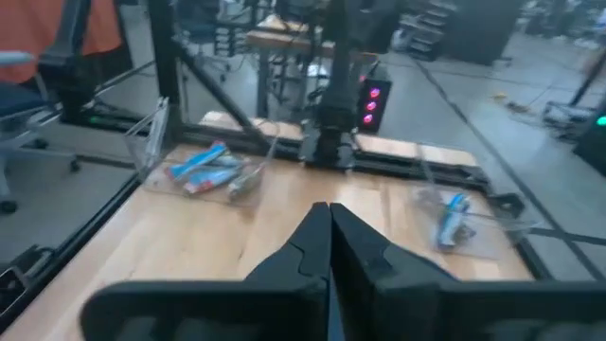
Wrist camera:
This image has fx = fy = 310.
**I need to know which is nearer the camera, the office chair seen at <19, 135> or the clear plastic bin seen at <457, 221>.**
the clear plastic bin

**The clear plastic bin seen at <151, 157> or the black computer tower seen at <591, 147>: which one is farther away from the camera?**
the black computer tower

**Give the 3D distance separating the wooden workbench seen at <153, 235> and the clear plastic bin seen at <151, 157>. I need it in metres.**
0.213m

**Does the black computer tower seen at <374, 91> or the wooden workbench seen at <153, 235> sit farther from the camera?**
the black computer tower

